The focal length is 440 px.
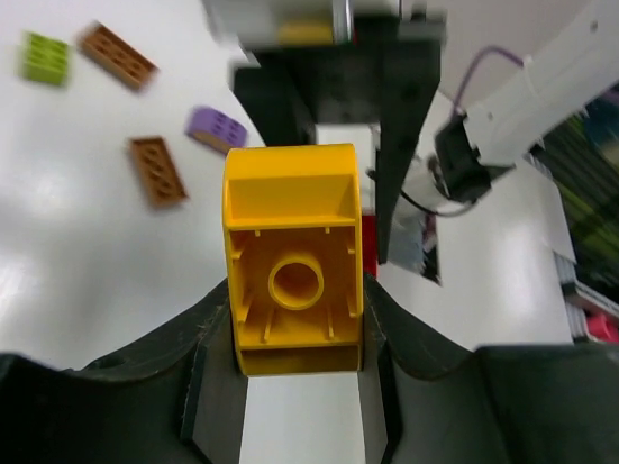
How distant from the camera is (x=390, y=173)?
0.680ft

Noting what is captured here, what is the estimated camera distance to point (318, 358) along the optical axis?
11.6 centimetres

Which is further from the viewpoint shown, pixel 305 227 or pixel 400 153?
pixel 400 153

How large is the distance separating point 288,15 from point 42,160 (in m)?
0.30

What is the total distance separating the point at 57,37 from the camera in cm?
38.6

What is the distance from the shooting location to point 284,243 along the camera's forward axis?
0.11 metres

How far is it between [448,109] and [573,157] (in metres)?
3.62

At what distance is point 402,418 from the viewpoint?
63 mm

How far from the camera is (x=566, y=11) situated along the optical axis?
0.64 meters

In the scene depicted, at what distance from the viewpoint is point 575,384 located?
3.2 centimetres

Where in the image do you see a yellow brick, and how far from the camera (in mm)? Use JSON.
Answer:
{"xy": [293, 260], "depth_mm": 106}

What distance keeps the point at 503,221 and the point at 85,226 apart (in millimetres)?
685

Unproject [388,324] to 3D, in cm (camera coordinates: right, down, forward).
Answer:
(1.7, 2.0, 9.4)

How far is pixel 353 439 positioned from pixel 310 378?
7.4 cm

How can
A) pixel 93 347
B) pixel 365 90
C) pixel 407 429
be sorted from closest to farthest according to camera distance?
1. pixel 407 429
2. pixel 365 90
3. pixel 93 347

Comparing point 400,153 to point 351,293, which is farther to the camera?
point 400,153

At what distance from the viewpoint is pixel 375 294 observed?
0.12 meters

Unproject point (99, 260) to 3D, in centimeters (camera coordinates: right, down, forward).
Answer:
(-16.1, 2.2, 34.2)
